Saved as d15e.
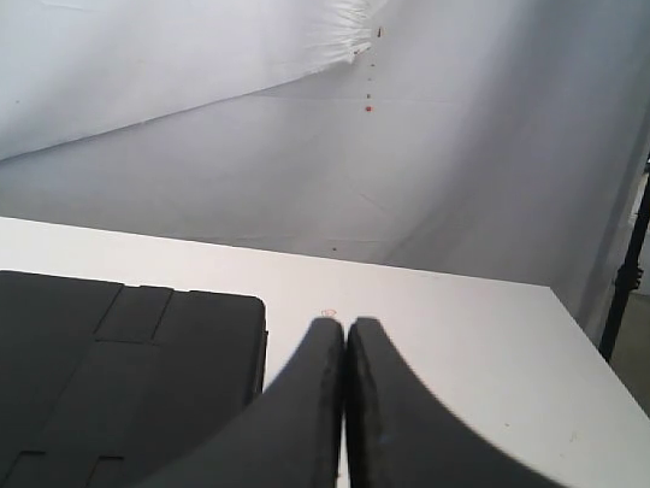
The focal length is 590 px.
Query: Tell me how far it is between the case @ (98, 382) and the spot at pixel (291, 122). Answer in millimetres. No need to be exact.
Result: 647 millimetres
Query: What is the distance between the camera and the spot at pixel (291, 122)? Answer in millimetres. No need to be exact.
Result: 950 millimetres
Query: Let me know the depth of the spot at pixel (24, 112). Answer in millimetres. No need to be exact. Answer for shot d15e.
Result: 928 millimetres
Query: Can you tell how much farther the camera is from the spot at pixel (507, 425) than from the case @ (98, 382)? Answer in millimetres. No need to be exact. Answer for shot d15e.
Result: 109 millimetres
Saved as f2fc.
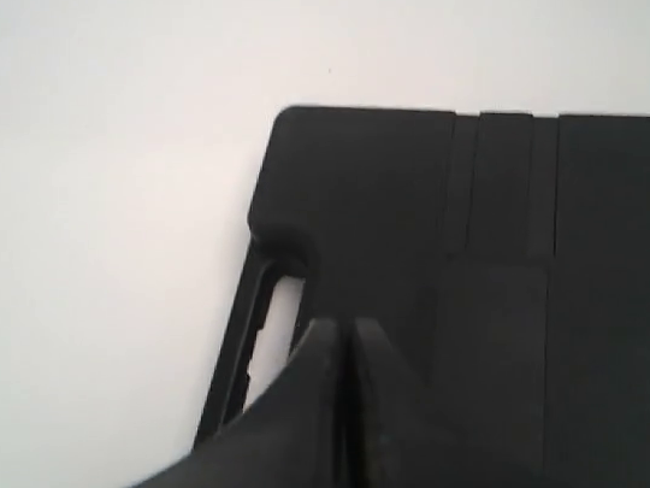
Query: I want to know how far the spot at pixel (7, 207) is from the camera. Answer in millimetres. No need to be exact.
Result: 417 millimetres
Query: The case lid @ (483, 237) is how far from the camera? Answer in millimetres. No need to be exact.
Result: 276 millimetres
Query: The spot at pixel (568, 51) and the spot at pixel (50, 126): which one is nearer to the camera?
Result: the spot at pixel (568, 51)
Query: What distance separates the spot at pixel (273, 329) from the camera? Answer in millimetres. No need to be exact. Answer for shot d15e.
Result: 564 millimetres
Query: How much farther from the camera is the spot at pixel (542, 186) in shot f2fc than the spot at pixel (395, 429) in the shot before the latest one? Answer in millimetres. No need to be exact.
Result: 206 millimetres
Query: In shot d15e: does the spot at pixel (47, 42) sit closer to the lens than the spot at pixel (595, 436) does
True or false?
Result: false
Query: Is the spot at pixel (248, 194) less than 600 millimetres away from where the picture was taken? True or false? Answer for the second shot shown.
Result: true
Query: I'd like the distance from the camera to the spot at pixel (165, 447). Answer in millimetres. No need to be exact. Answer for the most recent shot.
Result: 319 millimetres
